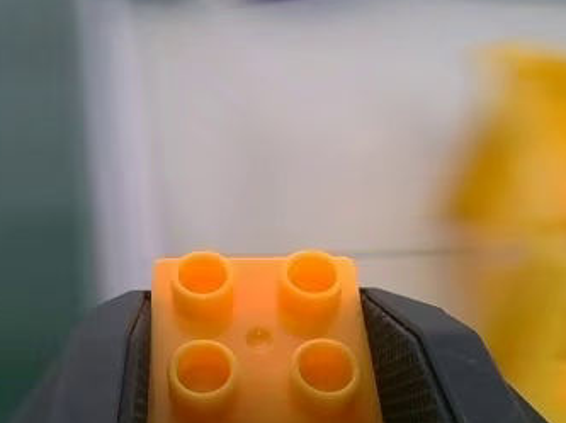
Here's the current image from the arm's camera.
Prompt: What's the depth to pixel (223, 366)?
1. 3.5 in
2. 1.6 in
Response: 1. 3.5 in

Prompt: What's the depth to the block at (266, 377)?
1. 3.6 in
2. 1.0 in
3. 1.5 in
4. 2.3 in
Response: 1. 3.6 in

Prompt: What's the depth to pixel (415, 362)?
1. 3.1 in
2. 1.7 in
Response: 1. 3.1 in

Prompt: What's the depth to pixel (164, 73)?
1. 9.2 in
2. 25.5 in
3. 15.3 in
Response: 3. 15.3 in

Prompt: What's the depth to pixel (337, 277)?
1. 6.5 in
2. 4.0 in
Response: 2. 4.0 in

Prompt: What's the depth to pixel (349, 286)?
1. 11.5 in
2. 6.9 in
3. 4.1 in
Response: 3. 4.1 in

